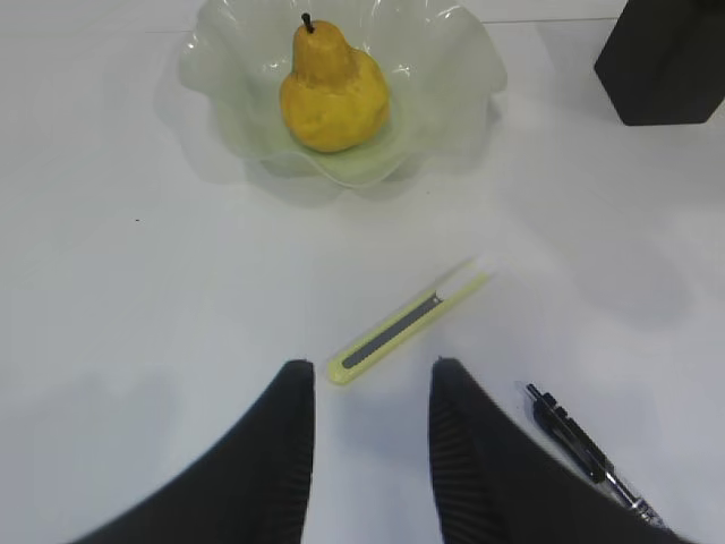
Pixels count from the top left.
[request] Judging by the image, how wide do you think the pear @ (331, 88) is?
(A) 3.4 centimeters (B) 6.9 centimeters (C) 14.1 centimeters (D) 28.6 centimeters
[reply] (B)
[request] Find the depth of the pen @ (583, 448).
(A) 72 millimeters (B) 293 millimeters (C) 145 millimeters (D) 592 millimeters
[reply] (B)
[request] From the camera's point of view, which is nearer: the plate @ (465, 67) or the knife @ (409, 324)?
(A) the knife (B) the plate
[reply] (A)
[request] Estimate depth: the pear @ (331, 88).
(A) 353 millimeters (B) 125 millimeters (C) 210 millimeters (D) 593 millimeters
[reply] (A)
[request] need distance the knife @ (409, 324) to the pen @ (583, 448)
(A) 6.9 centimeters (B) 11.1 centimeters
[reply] (B)
